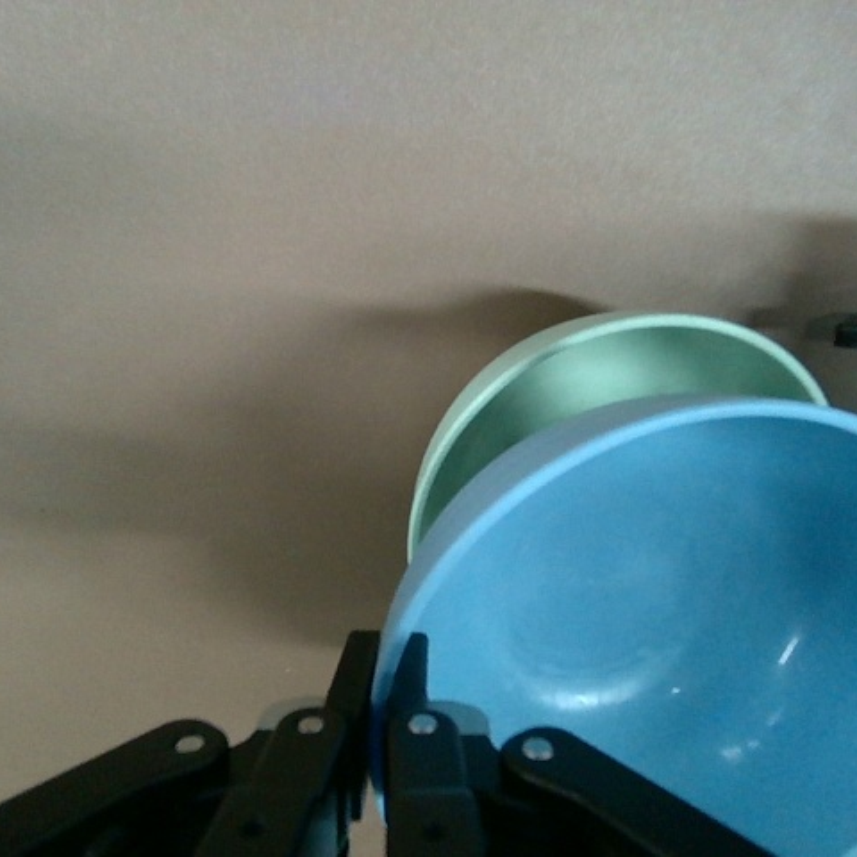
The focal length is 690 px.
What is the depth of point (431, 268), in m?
0.221
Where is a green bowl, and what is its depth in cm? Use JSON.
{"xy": [591, 361], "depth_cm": 22.8}
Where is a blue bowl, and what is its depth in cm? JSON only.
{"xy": [734, 590], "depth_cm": 18.3}
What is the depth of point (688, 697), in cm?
18.8
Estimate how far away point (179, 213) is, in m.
0.204
